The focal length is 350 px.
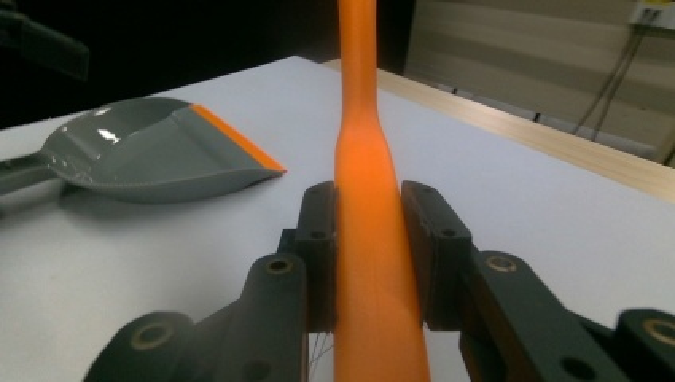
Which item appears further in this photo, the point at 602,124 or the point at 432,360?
the point at 602,124

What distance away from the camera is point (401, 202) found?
98mm

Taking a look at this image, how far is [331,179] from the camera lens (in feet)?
0.931

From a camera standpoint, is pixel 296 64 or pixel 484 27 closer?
pixel 296 64

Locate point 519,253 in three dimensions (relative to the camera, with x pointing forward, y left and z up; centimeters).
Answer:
(21.6, -11.6, -3.9)

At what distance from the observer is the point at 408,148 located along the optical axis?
0.318 metres

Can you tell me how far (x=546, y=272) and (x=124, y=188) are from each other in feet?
0.898

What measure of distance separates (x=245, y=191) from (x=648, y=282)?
0.267 metres

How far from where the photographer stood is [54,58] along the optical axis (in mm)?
226

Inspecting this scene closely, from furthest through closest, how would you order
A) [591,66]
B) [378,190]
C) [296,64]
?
[591,66] → [296,64] → [378,190]

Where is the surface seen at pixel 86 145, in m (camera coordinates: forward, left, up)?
(0.293, 0.213, 0.039)

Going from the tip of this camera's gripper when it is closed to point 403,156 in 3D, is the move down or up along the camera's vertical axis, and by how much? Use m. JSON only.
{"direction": "up", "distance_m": 0.039}

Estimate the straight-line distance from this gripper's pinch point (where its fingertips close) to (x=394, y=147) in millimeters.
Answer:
220

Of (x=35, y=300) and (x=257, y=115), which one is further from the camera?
(x=257, y=115)

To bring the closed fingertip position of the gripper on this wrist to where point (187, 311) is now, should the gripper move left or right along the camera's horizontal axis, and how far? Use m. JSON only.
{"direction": "left", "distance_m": 0.090}

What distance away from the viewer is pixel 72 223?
0.246 metres

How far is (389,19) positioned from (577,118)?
72.5 cm

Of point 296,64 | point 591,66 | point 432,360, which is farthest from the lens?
point 591,66

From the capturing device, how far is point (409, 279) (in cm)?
8.3

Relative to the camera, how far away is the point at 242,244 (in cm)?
22.7

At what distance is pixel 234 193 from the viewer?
0.887 ft

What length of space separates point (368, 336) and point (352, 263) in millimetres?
18

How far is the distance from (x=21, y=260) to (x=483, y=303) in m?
0.277

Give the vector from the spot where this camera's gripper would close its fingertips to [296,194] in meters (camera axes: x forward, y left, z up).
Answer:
(0.154, 0.039, 0.005)

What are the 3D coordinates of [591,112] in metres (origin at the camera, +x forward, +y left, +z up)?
(1.144, -0.853, 0.264)

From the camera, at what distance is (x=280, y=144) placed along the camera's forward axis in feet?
1.079

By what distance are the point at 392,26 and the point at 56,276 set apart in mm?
1209
